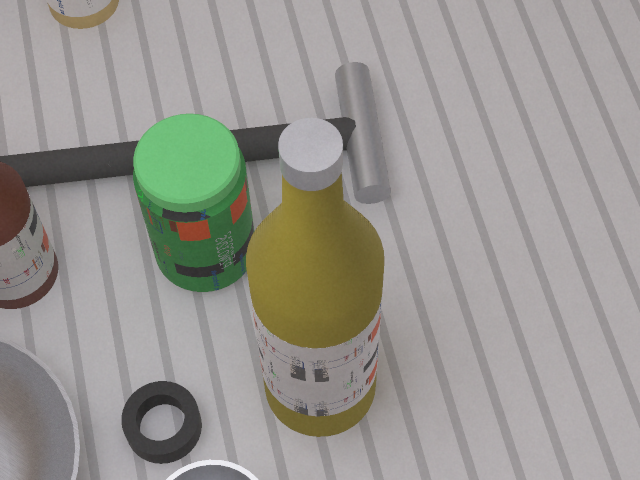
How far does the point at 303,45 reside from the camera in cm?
96.3

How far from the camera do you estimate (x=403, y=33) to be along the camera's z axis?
0.967 m

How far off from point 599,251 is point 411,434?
0.643 feet

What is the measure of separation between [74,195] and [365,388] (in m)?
0.280

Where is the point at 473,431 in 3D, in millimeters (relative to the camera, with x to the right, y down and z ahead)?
(103, 128, 809)

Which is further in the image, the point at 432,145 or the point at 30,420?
the point at 432,145

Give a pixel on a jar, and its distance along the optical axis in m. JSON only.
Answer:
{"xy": [194, 201], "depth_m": 0.750}

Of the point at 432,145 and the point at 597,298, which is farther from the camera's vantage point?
the point at 432,145

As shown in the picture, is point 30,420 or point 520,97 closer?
point 30,420

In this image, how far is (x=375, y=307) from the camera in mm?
676

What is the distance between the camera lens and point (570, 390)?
821 mm

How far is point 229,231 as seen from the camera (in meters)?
0.795

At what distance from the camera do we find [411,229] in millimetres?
882

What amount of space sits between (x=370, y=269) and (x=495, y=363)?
0.722 ft

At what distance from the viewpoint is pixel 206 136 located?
2.528ft

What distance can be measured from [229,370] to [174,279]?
0.248 ft

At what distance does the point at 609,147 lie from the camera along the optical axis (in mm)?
913

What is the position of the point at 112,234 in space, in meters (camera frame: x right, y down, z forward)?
(-0.152, -0.004, 0.884)
